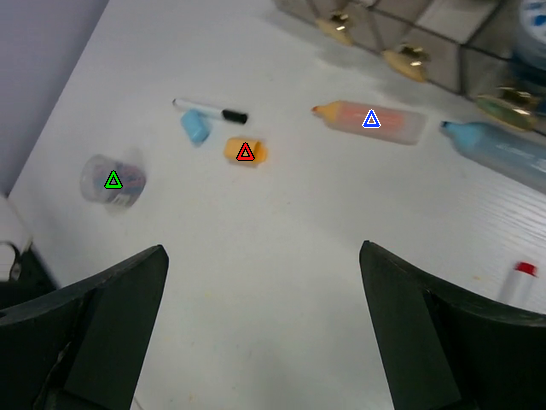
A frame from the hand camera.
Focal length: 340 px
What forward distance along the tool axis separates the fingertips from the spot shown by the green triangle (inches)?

roughly 8.0 inches

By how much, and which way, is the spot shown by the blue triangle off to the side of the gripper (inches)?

right by 3.5 inches

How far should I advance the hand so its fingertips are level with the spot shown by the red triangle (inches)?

roughly 7.1 inches

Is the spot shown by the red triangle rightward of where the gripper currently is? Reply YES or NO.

NO

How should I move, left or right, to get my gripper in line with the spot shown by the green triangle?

left

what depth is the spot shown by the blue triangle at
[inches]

roughly 11.2 inches

